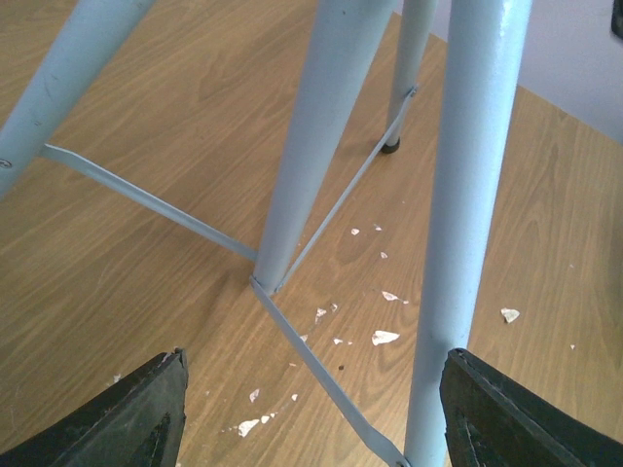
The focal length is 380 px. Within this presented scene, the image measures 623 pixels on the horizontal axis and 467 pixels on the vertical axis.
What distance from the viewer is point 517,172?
413 mm

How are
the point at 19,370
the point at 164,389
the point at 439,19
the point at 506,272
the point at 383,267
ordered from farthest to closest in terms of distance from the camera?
the point at 439,19
the point at 506,272
the point at 383,267
the point at 19,370
the point at 164,389

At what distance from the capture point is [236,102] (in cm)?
36.9

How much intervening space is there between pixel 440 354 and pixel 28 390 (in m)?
0.240

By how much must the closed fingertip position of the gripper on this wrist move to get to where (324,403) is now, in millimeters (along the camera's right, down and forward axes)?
(9, 77, 159)

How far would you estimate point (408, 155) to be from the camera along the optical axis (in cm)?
38.8

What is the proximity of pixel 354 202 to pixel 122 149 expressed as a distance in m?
0.202

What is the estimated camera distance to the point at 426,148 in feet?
1.310

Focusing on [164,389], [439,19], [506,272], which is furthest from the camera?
[439,19]

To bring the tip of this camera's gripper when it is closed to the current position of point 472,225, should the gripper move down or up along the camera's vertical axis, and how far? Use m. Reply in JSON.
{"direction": "up", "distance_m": 0.037}

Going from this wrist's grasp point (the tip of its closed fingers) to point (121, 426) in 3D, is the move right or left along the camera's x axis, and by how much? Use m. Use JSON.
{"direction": "left", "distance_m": 0.033}

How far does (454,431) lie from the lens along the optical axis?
0.087 metres

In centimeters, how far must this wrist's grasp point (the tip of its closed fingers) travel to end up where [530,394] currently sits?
4.8

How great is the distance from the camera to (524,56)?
52.7 cm

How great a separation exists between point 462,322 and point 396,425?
198 mm

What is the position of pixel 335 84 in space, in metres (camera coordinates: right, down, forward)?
(0.007, -0.043, 0.108)

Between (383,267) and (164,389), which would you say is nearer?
(164,389)

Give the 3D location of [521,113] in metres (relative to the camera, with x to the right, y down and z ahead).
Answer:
(0.262, -0.154, 0.471)

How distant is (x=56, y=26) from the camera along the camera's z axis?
1.192ft

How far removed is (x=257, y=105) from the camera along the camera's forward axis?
1.227 feet

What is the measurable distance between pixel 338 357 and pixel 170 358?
7.85 inches

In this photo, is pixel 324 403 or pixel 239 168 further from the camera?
pixel 239 168

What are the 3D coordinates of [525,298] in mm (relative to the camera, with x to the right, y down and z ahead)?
(189, 53, 333)

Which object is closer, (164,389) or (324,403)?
(164,389)

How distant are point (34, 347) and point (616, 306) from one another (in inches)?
18.56

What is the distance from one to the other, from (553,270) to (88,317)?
391mm

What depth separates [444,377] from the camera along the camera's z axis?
0.095 m
